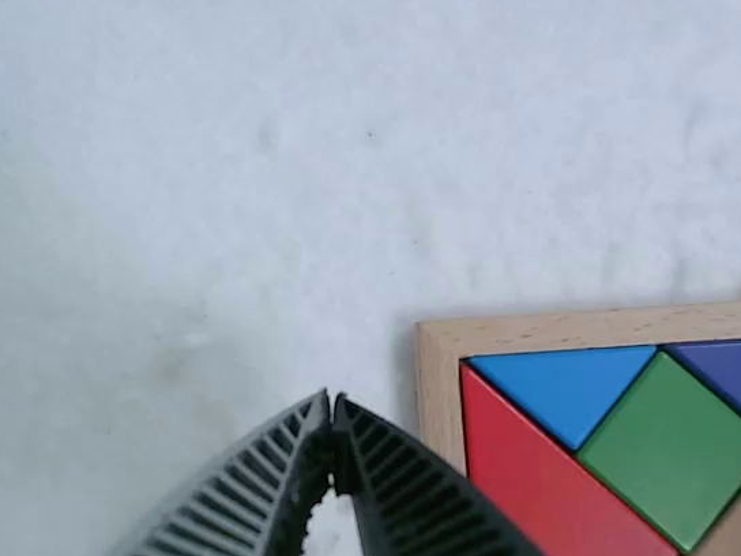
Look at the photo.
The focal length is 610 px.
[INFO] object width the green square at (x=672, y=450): 34 mm
